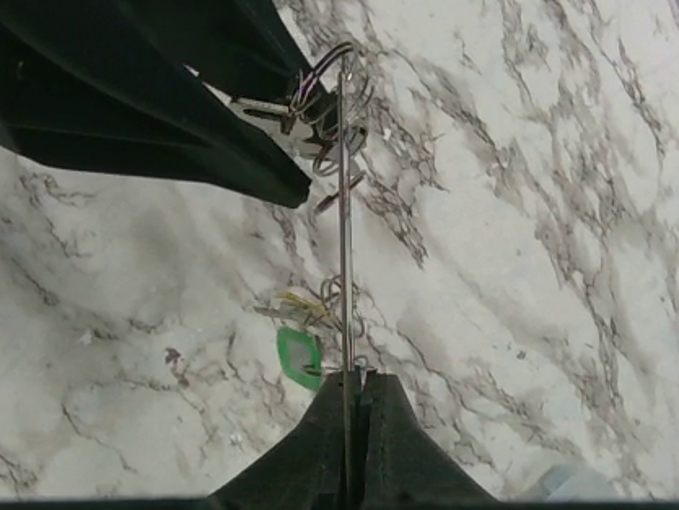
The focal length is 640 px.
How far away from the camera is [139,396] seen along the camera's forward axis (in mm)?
362

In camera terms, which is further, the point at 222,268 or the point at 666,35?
the point at 666,35

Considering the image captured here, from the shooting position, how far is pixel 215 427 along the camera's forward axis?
1.233ft

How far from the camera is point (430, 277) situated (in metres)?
0.434

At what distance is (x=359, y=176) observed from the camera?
1.329ft

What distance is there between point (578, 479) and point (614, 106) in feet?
0.967

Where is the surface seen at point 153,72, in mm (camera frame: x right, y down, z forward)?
(-41, -40, 148)

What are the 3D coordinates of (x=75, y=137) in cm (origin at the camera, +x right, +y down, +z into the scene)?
(-7.2, -3.2, 18.4)

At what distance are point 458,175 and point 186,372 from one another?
0.224 metres

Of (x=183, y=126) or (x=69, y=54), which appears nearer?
(x=69, y=54)

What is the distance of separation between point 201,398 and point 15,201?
0.144m

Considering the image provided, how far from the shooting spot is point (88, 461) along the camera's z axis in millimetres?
350

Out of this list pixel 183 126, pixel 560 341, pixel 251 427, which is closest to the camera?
pixel 183 126

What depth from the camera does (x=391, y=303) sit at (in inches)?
16.62

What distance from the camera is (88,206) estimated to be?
1.187 feet

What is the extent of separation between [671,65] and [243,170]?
490mm

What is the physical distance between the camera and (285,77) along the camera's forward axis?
18.0 cm

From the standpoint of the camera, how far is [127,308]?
36.4cm

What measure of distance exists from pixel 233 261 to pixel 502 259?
193 mm

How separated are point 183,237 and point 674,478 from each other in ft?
1.452

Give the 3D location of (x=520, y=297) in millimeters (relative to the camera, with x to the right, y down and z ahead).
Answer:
(133, 31, 460)

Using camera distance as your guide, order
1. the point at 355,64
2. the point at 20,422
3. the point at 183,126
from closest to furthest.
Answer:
the point at 183,126 → the point at 20,422 → the point at 355,64

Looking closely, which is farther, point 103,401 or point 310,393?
point 310,393
